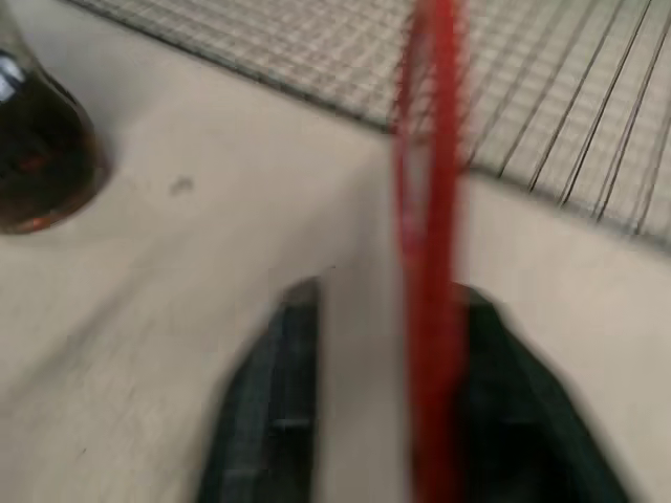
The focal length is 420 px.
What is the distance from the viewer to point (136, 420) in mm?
111

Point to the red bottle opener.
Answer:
(431, 209)

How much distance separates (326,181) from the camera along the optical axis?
160mm

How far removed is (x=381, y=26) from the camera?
0.727ft

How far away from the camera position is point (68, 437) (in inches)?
4.30

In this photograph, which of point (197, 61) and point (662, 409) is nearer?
point (662, 409)

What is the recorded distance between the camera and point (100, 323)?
0.126m

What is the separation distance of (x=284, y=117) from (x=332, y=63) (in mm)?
46

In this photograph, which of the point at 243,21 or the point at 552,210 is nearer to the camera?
the point at 552,210

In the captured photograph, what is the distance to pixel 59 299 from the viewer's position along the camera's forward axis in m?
0.130

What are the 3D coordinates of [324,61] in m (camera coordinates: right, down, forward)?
(-0.003, -0.093, 0.202)

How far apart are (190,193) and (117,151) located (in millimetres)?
40

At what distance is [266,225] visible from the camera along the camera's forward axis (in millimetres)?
147

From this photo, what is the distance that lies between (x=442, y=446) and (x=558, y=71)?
0.211m

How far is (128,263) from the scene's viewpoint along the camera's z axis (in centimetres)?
13.8

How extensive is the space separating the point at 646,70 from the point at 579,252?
0.135 metres

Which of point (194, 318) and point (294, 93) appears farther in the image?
point (294, 93)

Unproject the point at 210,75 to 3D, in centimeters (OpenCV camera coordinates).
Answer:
(-5.7, -8.2, 19.5)
